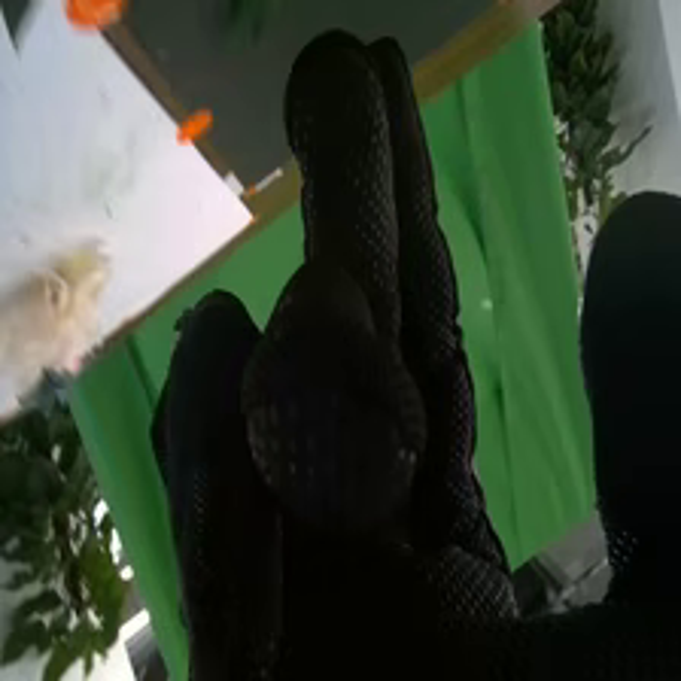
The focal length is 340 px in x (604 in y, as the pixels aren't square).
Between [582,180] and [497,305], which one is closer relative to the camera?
[497,305]

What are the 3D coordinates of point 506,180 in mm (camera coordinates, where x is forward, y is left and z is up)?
(1322, -629, 342)

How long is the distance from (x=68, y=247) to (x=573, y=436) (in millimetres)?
1631

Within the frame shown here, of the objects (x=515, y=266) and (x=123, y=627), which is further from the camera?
(x=123, y=627)

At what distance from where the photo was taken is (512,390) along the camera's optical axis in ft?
4.506

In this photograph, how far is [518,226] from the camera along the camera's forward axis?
1328 millimetres

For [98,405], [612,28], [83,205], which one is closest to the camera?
[83,205]

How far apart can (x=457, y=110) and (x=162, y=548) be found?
154.1cm

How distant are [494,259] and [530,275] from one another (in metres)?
0.142

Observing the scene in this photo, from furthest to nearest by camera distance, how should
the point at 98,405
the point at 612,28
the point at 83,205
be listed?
the point at 612,28 → the point at 98,405 → the point at 83,205

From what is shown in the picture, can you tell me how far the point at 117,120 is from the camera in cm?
15.0

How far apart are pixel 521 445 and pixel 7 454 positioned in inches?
131.20

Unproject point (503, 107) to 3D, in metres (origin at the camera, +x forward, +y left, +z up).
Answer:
(1.309, -0.612, 0.497)

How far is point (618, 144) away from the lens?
239.2 cm

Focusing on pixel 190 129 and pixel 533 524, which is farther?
pixel 533 524

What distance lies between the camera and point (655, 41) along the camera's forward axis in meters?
2.080

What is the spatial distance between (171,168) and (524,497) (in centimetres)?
150.8

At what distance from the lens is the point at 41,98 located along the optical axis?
123 mm

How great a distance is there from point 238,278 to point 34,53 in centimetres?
123.2

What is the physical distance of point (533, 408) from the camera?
1.374 meters

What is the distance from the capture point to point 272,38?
0.170 meters

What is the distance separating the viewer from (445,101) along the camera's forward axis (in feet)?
4.439

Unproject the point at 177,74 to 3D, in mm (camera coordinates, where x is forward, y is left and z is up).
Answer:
(151, 73, 66)
